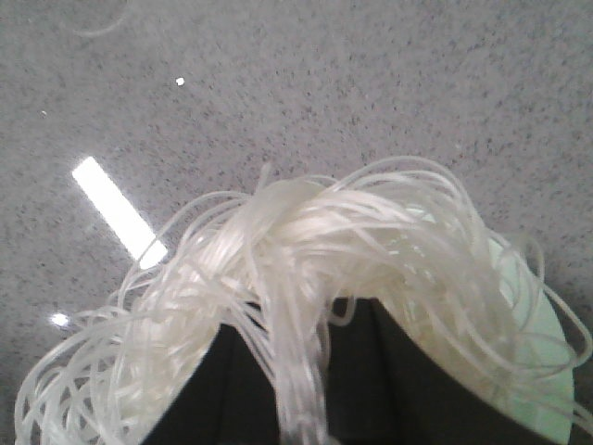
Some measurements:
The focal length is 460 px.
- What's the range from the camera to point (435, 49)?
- About 14.1 inches.
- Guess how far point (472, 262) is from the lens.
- About 5.8 inches.
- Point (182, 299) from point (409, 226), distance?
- About 2.9 inches.
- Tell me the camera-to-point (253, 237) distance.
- About 5.2 inches.
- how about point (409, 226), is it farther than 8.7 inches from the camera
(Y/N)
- N.
